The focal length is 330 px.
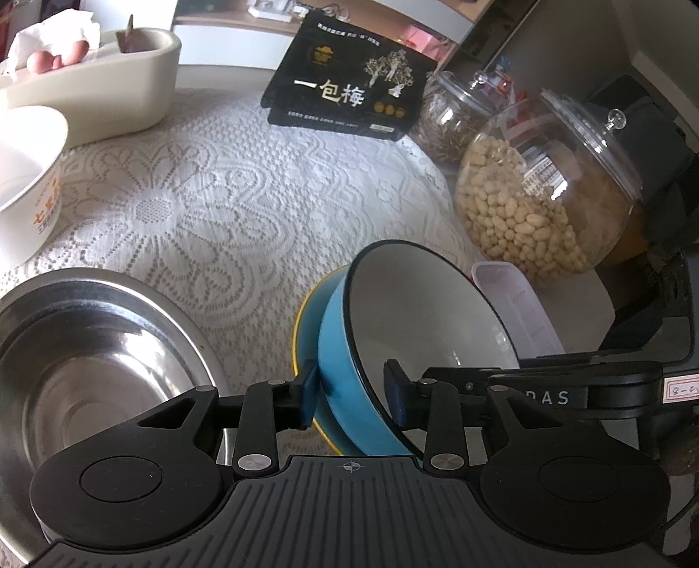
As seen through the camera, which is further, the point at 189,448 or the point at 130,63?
the point at 130,63

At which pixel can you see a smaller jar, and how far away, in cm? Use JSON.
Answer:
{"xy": [441, 122], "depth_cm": 47.8}

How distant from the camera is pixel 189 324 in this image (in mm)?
166

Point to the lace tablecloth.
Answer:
(210,184)

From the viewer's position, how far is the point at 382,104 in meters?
0.441

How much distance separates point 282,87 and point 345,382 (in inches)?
15.29

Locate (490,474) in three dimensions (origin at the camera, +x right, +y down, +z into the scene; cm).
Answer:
(2.8, 3.7, 5.4)

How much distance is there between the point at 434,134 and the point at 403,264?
401mm

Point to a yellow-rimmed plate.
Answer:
(306, 319)

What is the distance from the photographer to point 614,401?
3.68 inches

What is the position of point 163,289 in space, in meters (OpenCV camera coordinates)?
(-0.141, 0.001, 0.218)

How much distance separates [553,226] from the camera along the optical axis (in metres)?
0.352

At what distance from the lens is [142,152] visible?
0.900 ft

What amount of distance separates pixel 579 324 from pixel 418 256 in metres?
0.506

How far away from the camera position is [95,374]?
157mm

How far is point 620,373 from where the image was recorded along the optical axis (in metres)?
0.096

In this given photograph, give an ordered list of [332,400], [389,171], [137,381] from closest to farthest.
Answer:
[332,400] < [137,381] < [389,171]

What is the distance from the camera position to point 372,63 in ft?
1.248

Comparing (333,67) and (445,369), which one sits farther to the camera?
(333,67)

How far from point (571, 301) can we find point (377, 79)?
0.525 m
